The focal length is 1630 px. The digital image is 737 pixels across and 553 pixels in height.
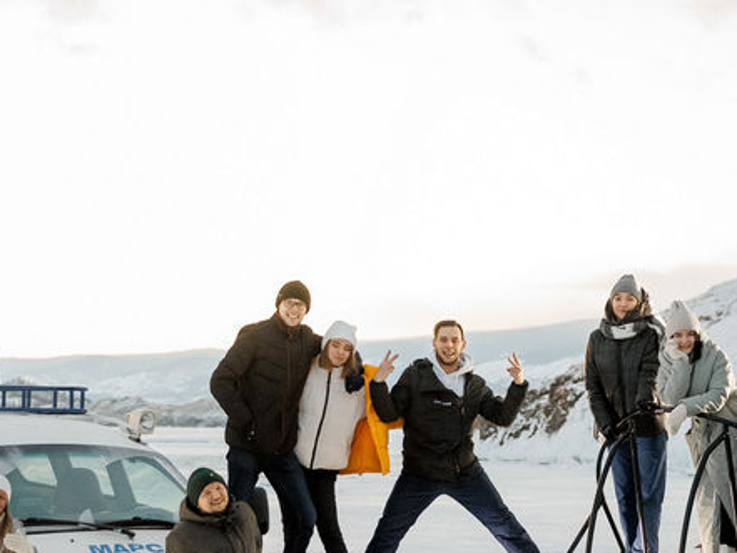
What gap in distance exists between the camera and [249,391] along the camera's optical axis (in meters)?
8.97

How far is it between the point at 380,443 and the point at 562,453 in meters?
42.7

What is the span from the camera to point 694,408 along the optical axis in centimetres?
856

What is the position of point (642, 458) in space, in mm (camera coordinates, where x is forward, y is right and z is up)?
(9364, 1597, -1062)

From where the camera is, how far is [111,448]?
9.59m

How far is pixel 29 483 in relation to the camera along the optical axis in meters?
9.05

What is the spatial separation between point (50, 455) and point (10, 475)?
1.06 feet

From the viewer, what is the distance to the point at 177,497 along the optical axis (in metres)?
9.67

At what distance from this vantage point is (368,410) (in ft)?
30.2

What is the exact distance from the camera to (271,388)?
9.01 m

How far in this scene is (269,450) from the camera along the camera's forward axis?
9.03m

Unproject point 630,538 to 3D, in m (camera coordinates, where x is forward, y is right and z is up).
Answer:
(9.19, 1.50, -1.50)

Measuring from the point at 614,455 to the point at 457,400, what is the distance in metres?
0.96

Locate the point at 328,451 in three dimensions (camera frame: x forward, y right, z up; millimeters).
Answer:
(9021, -220, -973)

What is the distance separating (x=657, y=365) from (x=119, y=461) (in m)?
3.18

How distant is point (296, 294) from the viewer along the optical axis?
9230 mm
